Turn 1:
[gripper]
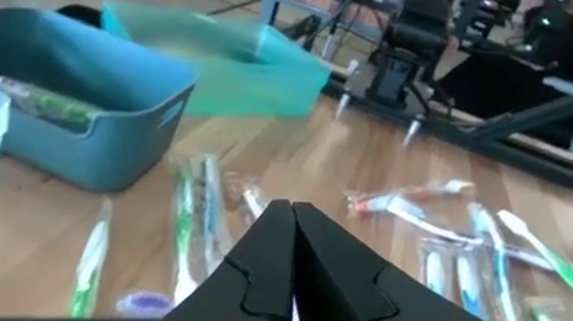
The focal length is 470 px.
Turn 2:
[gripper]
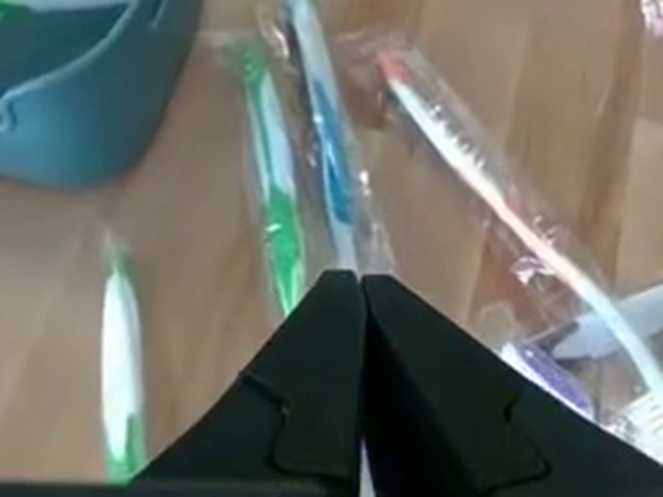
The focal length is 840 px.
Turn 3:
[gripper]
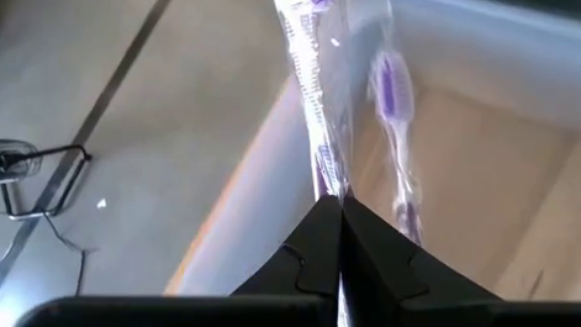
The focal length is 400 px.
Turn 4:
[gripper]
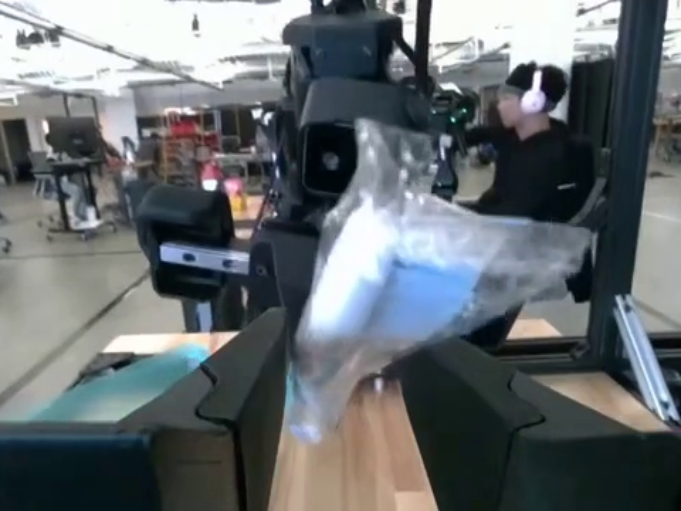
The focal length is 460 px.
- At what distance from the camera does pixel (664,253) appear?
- 3.735 m
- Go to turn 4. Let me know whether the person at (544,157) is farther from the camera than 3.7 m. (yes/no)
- No
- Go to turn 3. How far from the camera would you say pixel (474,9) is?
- 0.127 m
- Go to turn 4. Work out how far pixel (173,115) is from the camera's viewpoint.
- 4.952 m
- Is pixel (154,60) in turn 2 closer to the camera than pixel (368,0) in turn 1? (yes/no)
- Yes
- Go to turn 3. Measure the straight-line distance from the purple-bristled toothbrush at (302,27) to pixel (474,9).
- 0.067 m
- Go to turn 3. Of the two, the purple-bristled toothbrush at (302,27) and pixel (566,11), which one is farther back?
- Pixel (566,11)
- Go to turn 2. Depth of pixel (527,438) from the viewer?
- 0.067 m
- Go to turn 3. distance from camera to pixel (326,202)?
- 0.100 m
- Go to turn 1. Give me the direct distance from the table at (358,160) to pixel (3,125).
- 0.380 m
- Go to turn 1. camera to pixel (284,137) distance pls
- 0.559 m
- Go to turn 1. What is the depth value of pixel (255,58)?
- 0.744 m
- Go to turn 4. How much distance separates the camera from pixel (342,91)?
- 0.210 m
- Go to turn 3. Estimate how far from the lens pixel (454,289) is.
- 0.061 m
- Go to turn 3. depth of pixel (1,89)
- 1.948 m
